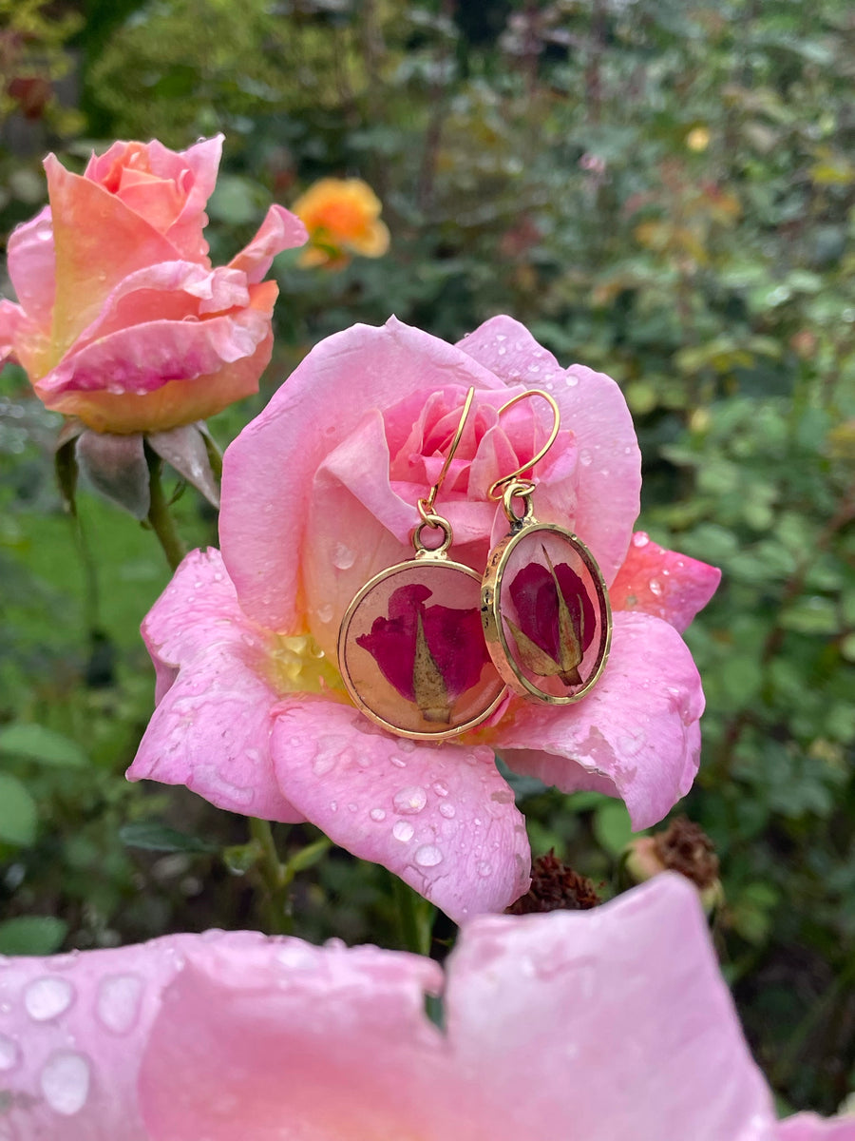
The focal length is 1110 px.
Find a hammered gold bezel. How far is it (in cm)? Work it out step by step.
Position in the image: (342, 650)
Edge pixels: (394, 564), (417, 740)
Size in the image = √((417 - 394)² + (740 - 564)²) = 177 px
Real size ≈ 2.3 cm
Depth = focal length · real size / size in the image = 1110 · 2.3 / 177 = 14.4 cm
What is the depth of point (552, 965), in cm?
8.2
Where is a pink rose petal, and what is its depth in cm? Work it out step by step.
Position in the image: (300, 451)
Edge pixels: (232, 576), (405, 325)
Size in the image = √((405 - 232)² + (576 - 325)²) = 305 px
Real size ≈ 3.8 cm
Depth = focal length · real size / size in the image = 1110 · 3.8 / 305 = 13.8 cm
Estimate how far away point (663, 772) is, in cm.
12.8
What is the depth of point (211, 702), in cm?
13.2
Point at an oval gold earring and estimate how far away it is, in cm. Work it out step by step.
Position in the image: (421, 638)
Edge pixels: (414, 737), (472, 388)
Size in the image = √((472 - 414)² + (737 - 388)²) = 354 px
Real size ≈ 4.6 cm
Depth = focal length · real size / size in the image = 1110 · 4.6 / 354 = 14.4 cm
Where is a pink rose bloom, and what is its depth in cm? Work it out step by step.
Position in the image: (361, 527)
Edge pixels: (352, 851), (498, 318)
Size in the image = √((498 - 352)² + (851 - 318)²) = 553 px
Real size ≈ 6.9 cm
Depth = focal length · real size / size in the image = 1110 · 6.9 / 553 = 13.8 cm
